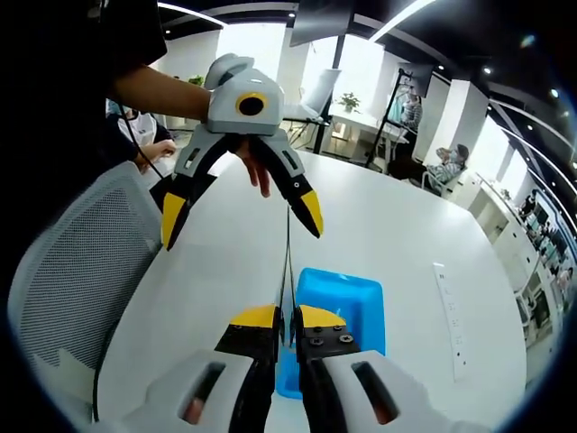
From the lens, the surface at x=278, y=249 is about 0.331 metres away.
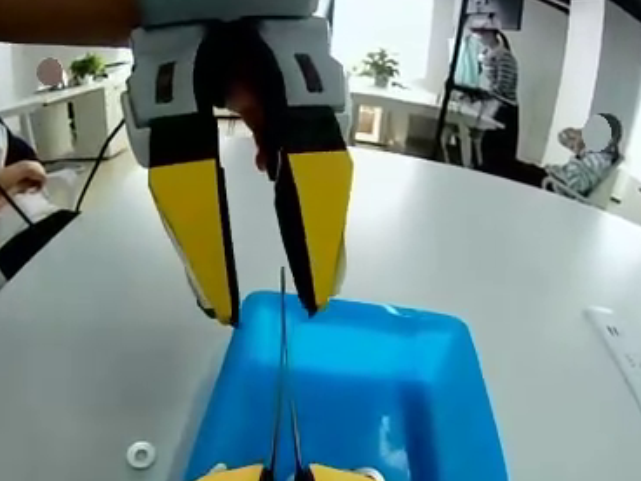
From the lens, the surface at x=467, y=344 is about 0.174 metres away.
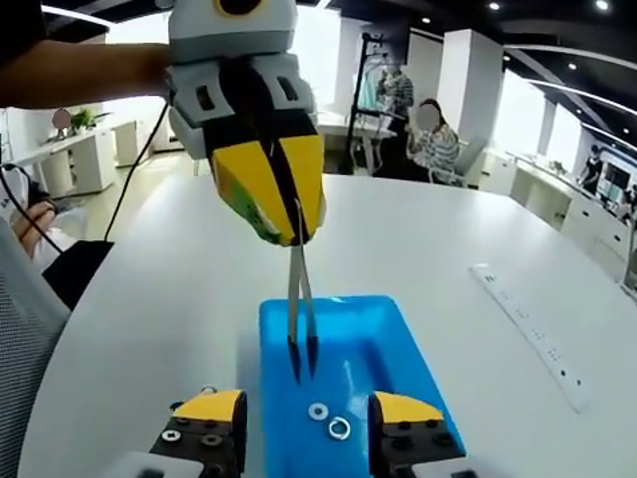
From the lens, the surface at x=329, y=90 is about 3.649 metres away.
